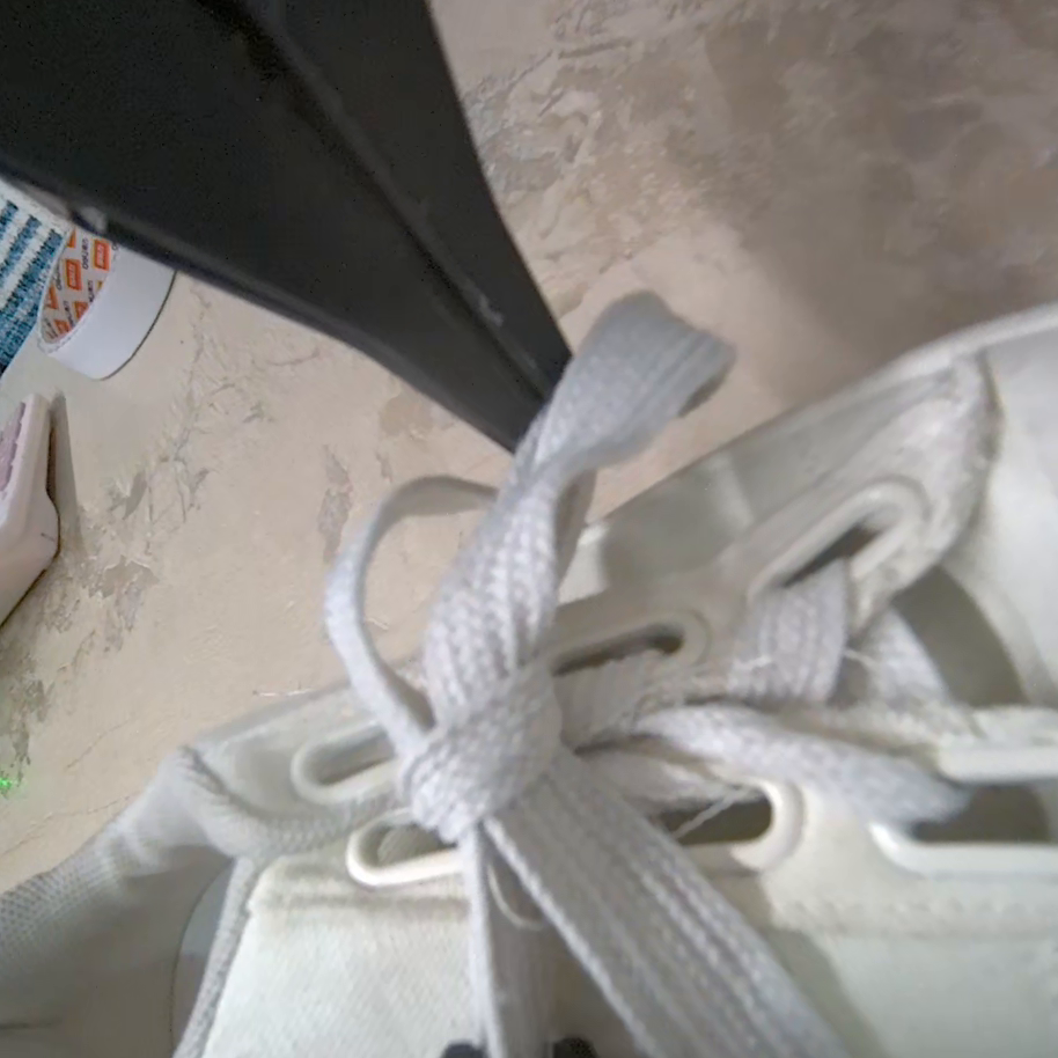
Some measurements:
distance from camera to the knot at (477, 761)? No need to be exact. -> About 9cm.
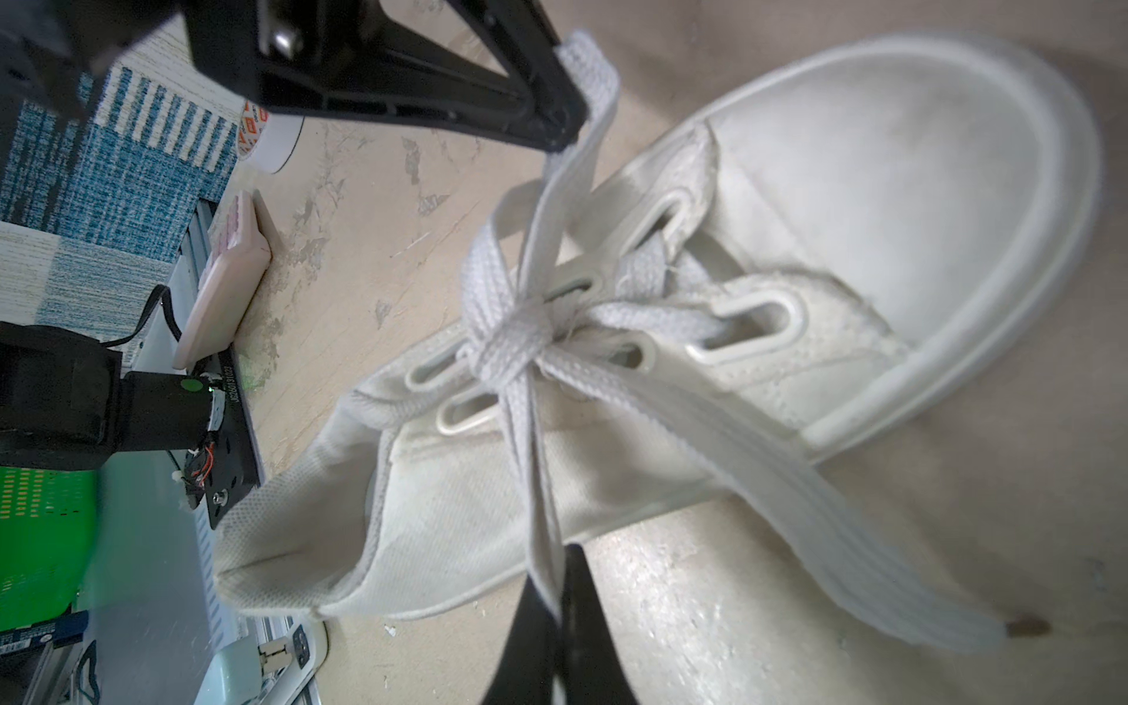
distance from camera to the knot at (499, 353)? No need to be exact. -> About 8cm.
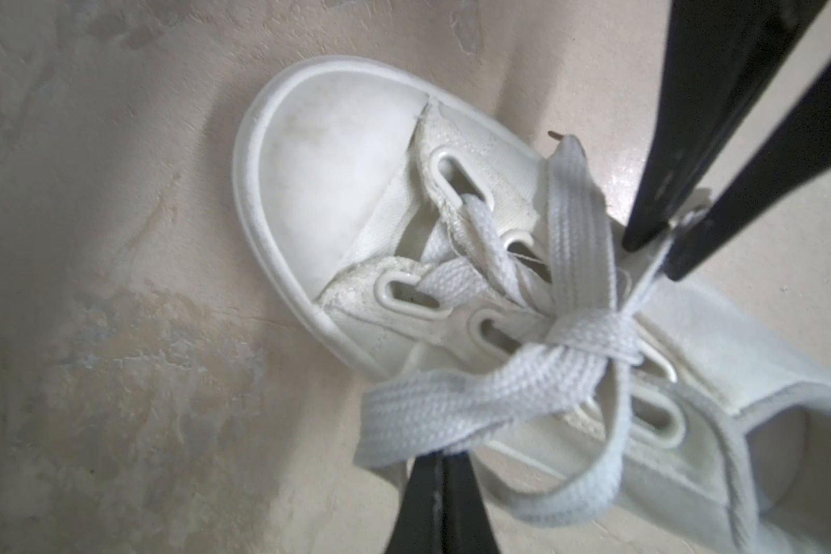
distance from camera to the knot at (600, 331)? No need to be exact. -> About 8cm.
